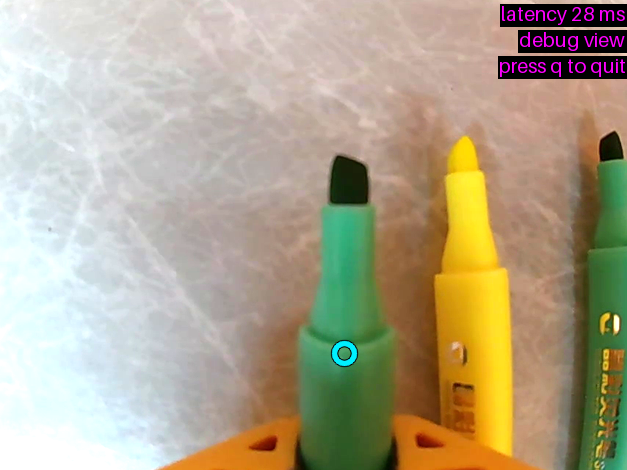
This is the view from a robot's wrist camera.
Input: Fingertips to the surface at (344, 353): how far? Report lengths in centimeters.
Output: Looks like 3.4 centimetres.
